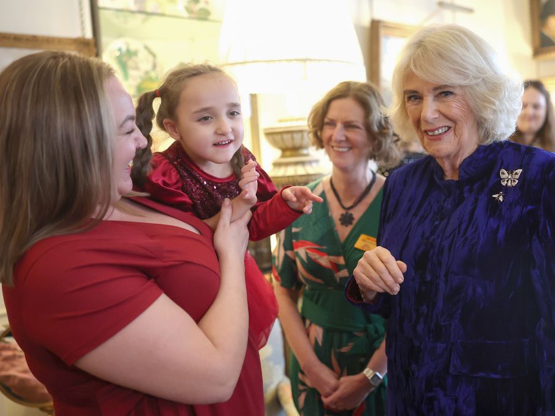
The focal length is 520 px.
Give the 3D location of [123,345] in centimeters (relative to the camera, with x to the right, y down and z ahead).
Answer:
(-26, 23, 90)

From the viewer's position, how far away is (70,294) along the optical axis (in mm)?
881

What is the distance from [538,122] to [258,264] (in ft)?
6.93

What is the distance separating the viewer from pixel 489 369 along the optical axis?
1298 mm

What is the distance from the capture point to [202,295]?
41.4 inches

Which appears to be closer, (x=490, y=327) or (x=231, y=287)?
(x=231, y=287)

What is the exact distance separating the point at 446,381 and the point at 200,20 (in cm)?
225

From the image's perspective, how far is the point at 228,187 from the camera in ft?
4.86

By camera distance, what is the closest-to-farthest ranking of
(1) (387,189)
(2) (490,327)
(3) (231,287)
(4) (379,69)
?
(3) (231,287)
(2) (490,327)
(1) (387,189)
(4) (379,69)

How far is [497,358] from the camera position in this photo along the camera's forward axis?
129 centimetres

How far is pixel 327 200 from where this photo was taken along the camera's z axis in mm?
2066

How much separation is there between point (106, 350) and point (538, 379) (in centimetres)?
102

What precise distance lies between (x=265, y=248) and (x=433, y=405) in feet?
4.91

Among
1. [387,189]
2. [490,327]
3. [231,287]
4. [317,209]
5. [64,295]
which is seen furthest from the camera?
[317,209]

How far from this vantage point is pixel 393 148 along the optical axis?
6.93 feet

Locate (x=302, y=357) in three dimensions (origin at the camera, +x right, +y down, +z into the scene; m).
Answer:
(0.10, 0.57, 1.99)

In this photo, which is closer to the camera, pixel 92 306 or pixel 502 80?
pixel 92 306

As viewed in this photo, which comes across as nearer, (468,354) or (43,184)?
(43,184)

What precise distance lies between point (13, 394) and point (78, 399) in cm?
97

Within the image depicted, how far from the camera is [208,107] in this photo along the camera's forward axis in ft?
4.58

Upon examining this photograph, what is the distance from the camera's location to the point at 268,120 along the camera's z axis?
324 centimetres

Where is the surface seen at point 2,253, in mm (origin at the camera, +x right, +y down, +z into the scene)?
(-494, 81, 948)

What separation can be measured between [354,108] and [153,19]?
126 cm
